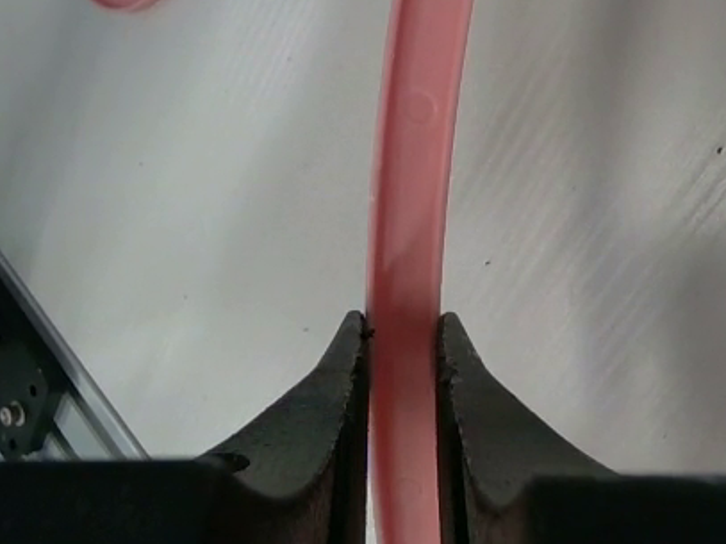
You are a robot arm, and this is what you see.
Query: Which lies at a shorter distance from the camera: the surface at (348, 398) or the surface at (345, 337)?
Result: surface at (348, 398)
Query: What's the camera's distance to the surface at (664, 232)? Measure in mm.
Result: 178
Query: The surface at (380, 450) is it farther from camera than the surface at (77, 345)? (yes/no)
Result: No.
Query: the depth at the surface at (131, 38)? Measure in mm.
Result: 307
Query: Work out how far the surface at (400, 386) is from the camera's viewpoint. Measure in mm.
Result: 147
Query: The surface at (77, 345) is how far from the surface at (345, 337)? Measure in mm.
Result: 271
